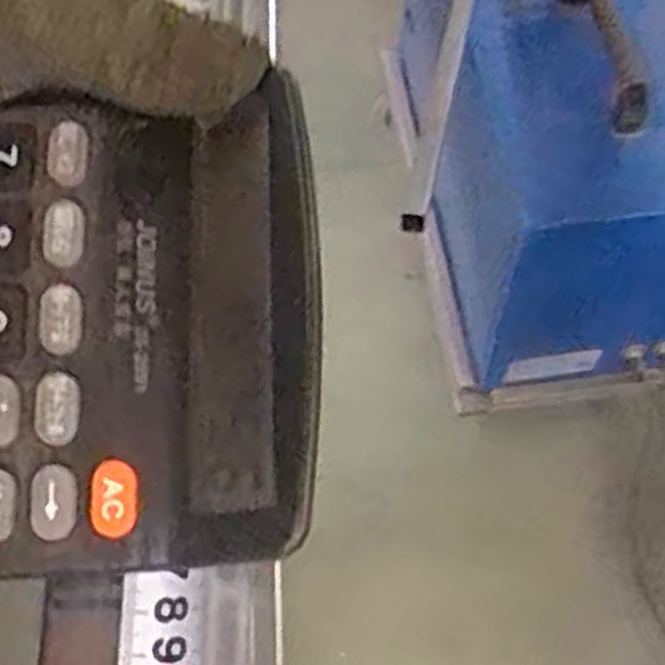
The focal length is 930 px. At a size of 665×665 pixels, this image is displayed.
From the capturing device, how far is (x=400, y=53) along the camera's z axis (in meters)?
1.25

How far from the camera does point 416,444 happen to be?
1.15 meters

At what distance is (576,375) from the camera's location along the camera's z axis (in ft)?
3.68

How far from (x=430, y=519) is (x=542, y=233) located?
0.39m

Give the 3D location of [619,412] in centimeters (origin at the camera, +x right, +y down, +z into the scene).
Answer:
(36.2, 10.1, 116.9)

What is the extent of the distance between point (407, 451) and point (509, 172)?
36.5 cm

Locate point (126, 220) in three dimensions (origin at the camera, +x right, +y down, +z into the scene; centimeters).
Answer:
(-5.0, -2.7, 23.0)

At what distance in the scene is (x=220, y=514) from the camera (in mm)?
208

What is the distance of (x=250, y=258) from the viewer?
0.22 metres

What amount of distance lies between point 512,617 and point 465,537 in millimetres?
106

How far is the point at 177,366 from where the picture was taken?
22.0 cm

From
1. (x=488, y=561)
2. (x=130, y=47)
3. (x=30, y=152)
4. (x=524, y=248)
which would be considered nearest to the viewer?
(x=130, y=47)

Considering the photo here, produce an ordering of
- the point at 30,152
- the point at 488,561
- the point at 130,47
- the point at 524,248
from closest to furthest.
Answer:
the point at 130,47, the point at 30,152, the point at 524,248, the point at 488,561

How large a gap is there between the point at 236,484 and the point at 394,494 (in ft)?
3.17

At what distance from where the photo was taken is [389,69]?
4.143 feet

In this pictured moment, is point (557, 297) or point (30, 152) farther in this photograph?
point (557, 297)

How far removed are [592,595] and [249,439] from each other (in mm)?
986

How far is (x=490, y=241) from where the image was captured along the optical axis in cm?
105.9

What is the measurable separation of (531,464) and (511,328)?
0.19 m

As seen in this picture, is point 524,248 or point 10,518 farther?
point 524,248

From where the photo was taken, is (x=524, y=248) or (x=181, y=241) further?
(x=524, y=248)

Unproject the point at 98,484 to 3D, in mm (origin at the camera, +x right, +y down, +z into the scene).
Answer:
(-53, 34, 214)

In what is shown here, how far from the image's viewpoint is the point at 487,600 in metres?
1.11
